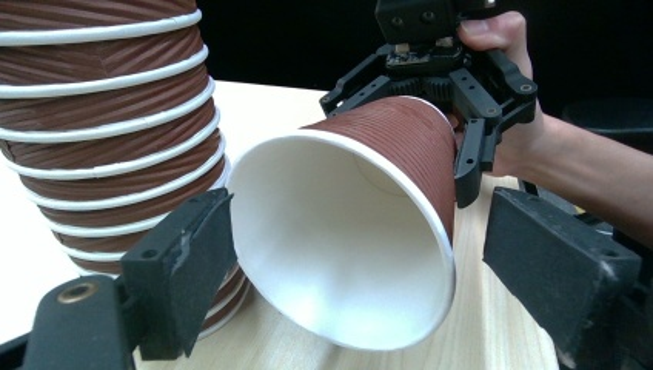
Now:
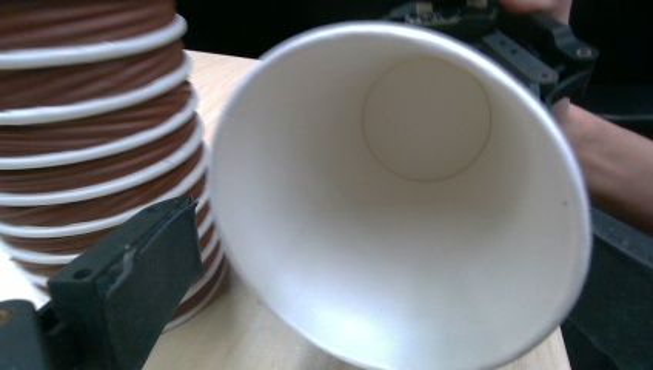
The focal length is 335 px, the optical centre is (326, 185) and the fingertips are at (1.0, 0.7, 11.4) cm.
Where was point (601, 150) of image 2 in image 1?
[580, 157]
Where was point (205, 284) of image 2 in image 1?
[233, 298]
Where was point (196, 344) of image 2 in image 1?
[228, 349]
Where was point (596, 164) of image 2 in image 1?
[576, 170]
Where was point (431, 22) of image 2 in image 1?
[407, 61]
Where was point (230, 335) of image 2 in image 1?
[256, 341]
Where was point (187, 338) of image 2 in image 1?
[220, 344]
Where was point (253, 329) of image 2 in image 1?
[275, 335]
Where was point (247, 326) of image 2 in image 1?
[270, 332]
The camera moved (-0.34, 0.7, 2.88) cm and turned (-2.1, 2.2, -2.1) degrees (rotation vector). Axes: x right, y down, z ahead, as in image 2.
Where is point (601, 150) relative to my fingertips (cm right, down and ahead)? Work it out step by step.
Same point in image 1: (580, 157)
Lens distortion: small
Corrected for the turn = (580, 157) rotated by (2.1, -2.2, 2.1) degrees = (562, 154)
Parallax in x = 562 − 601 = -39 px
Pixels from centre = 562 − 326 = 236 px
Depth = (focal length × move right − pixels from centre × move ahead) / parallax = (335 × (-0.34) − 236 × 2.88) / (-39) = (-113.9 − 679.68) / (-39) = -793.58 / (-39) = 20.3 cm
Right of the camera ≈ 16.8 cm
Down from the camera ≈ -2.2 cm
From the fingertips = (right, down, depth) − fingertips = (16.8, -2.2, 20.3) − (1.0, 0.7, 11.4) = (15.8, -2.9, 8.9) cm
Between the fingers? no
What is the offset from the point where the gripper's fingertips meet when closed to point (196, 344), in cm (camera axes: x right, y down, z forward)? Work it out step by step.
Same point in image 1: (228, 349)
Lens distortion: small
Corrected for the turn = (228, 349) rotated by (2.1, -2.2, 2.1) degrees = (210, 332)
Parallax in x = 210 − 196 = 14 px
Pixels from centre = 210 − 326 = -116 px
Depth = (focal length × move right − pixels from centre × move ahead) / parallax = (335 × (-0.34) − (-116) × 2.88) / 14 = (-113.9 − (-334.08)) / 14 = 220.18 / 14 = 15.7 cm
Right of the camera = (x − centre x) × depth / focal length = (196 − 326) × 15.7 / 335 = -6.1 cm
Down from the camera = (y − centre y) × depth / focal length = (344 − 185) × 15.7 / 335 = 7.5 cm
From the fingertips = (right, down, depth) − fingertips = (-6.1, 7.5, 15.7) − (1.0, 0.7, 11.4) = (-7.1, 6.8, 4.3) cm
Between the fingers? no
